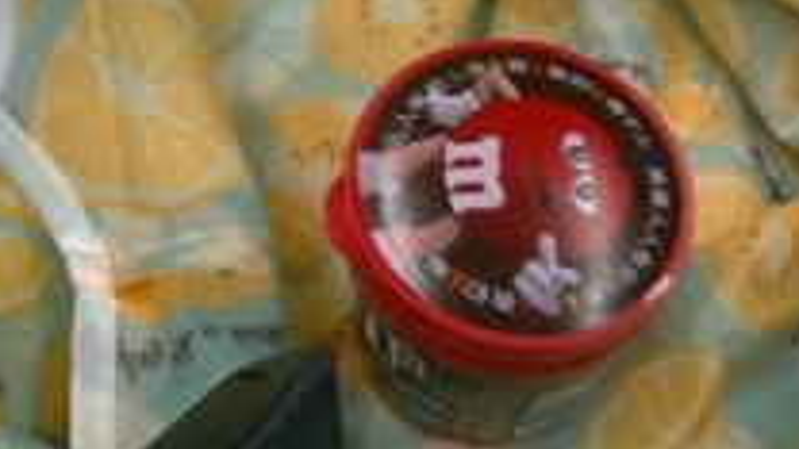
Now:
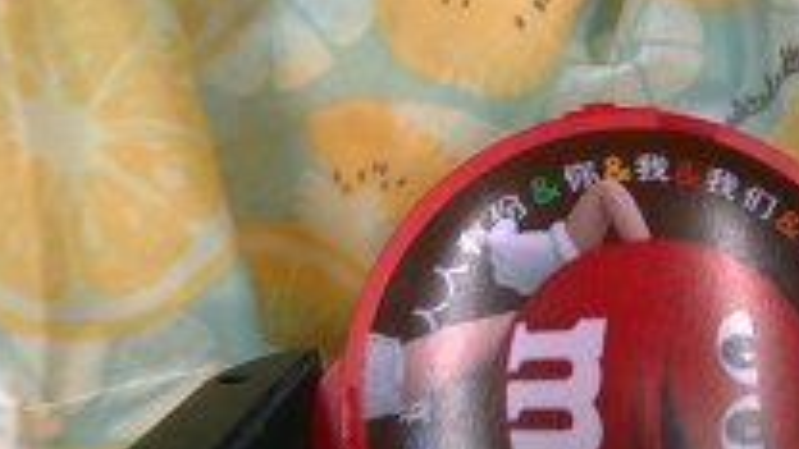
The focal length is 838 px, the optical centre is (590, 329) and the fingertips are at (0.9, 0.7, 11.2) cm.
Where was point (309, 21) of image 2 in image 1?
[269, 54]
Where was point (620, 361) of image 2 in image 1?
[510, 157]
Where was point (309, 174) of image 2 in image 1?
[274, 154]
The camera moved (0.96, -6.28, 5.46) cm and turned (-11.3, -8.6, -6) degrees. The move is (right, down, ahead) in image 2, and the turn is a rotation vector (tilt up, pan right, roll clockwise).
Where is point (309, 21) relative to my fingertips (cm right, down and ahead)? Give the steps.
Match in image 1: (269, 54)
Lens distortion: small
With the camera's turn undone = (269, 54) rotated by (11.3, 8.6, 6) degrees = (424, -155)
Shift in y = -155 − 21 = -176 px
Pixels from centre = -155 − 329 = -484 px
Depth = (focal length × move down − pixels from centre × move ahead) / shift = (838 × (-6.28) − (-484) × 5.46) / (-176) = (-5262.64 − (-2642.64)) / (-176) = -2620 / (-176) = 14.9 cm
Right of the camera = (x − centre x) × depth / focal length = (309 − 590) × 14.9 / 838 = -5.0 cm
Down from the camera = (y − centre y) × depth / focal length = (21 − 329) × 14.9 / 838 = -5.5 cm
Offset = (right, down, depth) − fingertips = (-5.0, -5.5, 14.9) − (0.9, 0.7, 11.2) = (-5.9, -6.2, 3.7) cm
If I closed now, would that point be between the fingertips? no
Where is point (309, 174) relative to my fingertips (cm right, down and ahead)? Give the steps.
Match in image 1: (274, 154)
Lens distortion: small
With the camera's turn undone = (274, 154) rotated by (11.3, 8.6, 6) degrees = (424, -43)
Shift in y = -43 − 174 = -217 px
Pixels from centre = -43 − 329 = -372 px
Depth = (focal length × move down − pixels from centre × move ahead) / shift = (838 × (-6.28) − (-372) × 5.46) / (-217) = (-5262.64 − (-2031.12)) / (-217) = -3231.52 / (-217) = 14.9 cm
Right of the camera = (x − centre x) × depth / focal length = (309 − 590) × 14.9 / 838 = -5.0 cm
Down from the camera = (y − centre y) × depth / focal length = (174 − 329) × 14.9 / 838 = -2.8 cm
Offset = (right, down, depth) − fingertips = (-5.0, -2.8, 14.9) − (0.9, 0.7, 11.2) = (-5.9, -3.5, 3.7) cm
If I closed now, would that point be between the fingertips? no
